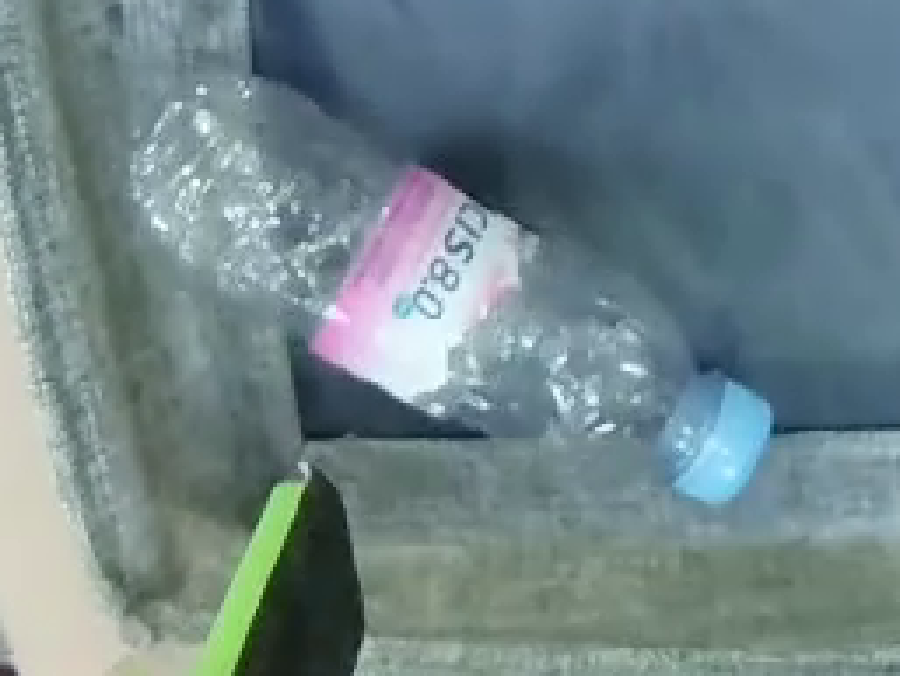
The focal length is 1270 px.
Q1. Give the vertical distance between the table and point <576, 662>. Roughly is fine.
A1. ~6 centimetres

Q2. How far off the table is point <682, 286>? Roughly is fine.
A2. ~0 centimetres

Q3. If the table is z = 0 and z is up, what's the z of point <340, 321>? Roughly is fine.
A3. ~5 centimetres

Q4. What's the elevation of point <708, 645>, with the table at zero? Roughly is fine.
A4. ~5 centimetres

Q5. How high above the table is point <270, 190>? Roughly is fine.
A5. ~4 centimetres

